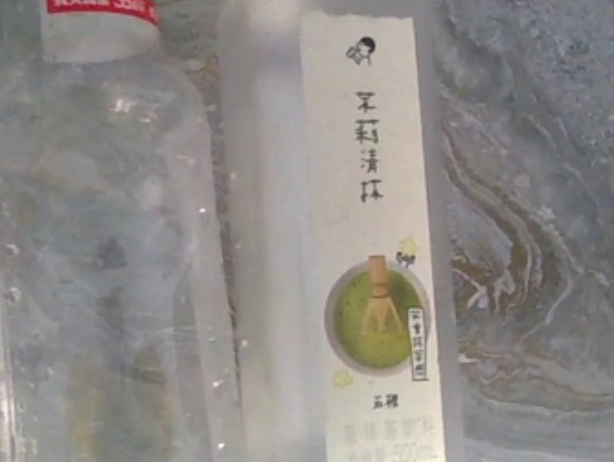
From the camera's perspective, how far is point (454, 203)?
26.4 centimetres

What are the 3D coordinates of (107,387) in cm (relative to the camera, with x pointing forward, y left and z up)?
(16.5, 4.6, -3.6)

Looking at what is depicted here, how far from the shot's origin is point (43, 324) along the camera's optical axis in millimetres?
162

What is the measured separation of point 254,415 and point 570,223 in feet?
0.485

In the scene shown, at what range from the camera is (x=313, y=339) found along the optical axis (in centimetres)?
18.7

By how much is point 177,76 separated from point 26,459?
0.104m

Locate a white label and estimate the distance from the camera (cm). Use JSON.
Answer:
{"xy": [348, 264], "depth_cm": 18.8}

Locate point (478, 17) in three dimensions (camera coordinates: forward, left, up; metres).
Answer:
(0.271, -0.064, 0.080)

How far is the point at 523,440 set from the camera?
265 mm

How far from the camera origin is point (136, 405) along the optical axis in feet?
0.551

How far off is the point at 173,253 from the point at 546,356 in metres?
0.157

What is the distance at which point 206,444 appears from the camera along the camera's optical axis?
176 millimetres

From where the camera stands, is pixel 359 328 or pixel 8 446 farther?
pixel 359 328

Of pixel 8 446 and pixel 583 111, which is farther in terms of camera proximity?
pixel 583 111

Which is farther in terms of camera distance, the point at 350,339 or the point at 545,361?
the point at 545,361

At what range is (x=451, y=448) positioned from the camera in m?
0.196

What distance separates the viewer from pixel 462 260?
263mm

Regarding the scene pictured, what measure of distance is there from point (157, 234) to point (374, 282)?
2.25 inches
